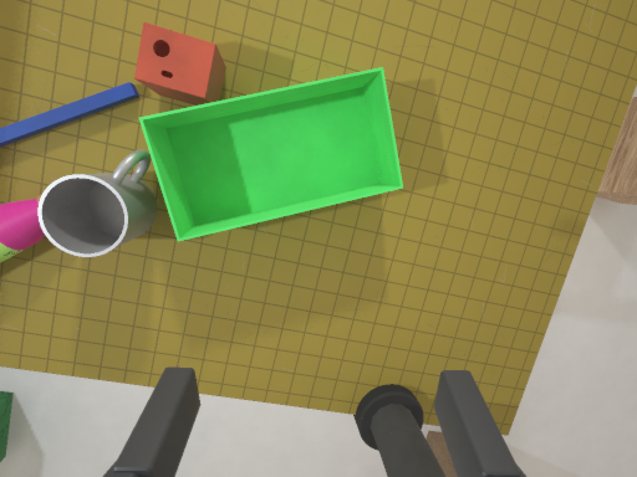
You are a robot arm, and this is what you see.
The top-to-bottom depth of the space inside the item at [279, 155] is 0.07 m.
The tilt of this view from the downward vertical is 13°.
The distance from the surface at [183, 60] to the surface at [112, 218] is 0.19 m.
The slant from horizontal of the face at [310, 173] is 0°.
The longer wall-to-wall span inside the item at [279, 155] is 0.22 m.
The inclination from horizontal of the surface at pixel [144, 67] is 0°.
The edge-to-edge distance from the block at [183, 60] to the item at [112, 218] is 0.06 m.
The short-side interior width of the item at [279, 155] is 0.11 m.
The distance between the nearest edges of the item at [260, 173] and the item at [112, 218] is 0.01 m.
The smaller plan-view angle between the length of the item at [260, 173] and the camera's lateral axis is 13°.
